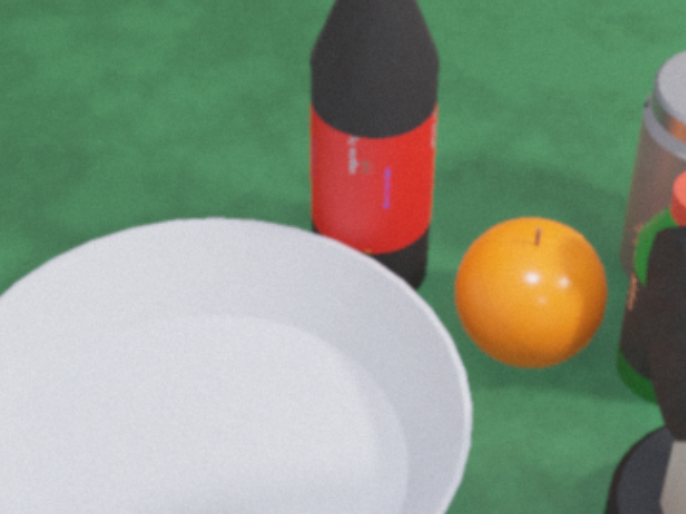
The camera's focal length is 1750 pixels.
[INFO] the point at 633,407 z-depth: 841 millimetres
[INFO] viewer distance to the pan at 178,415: 831 millimetres
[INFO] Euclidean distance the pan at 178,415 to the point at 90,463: 48 millimetres
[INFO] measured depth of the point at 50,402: 836 millimetres
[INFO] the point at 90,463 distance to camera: 811 millimetres
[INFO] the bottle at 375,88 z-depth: 783 millimetres
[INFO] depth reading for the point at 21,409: 830 millimetres
